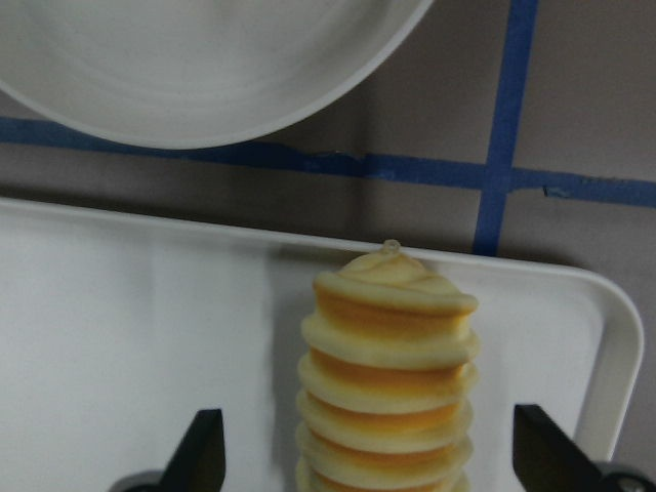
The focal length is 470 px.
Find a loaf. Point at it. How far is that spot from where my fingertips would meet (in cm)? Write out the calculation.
Where the fingertips would meet: pixel (366, 420), depth ≈ 16.0 cm
Loaf: pixel (390, 369), depth ≈ 15.4 cm
Forward = object depth − fingertip depth = 15.4 − 16.0 = -0.6 cm
Right of the fingertips ≈ 0.7 cm
Down from the fingertips ≈ -1.9 cm
Straight-line distance = √(forward² + right² + down²) = √((-0.6)² + 0.7² + (-1.9)²) = 2.1 cm
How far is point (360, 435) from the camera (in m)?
0.16
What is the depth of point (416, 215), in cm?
18.7
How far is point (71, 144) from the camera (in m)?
0.19
